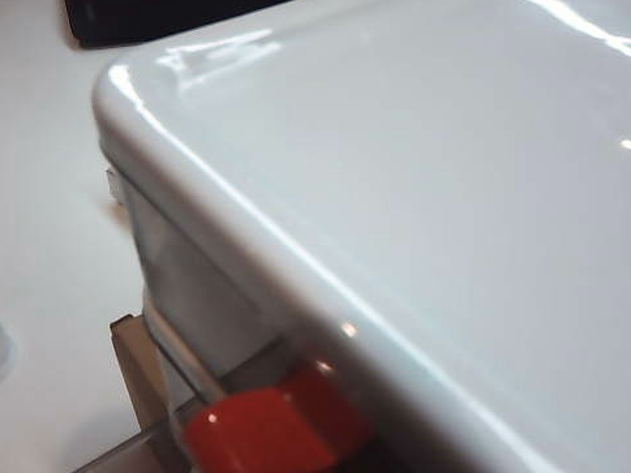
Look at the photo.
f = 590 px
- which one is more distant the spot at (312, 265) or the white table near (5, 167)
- The white table near (5, 167) is farther.
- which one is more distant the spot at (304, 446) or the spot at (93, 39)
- The spot at (93, 39) is farther.
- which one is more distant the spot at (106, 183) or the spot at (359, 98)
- The spot at (106, 183) is farther.
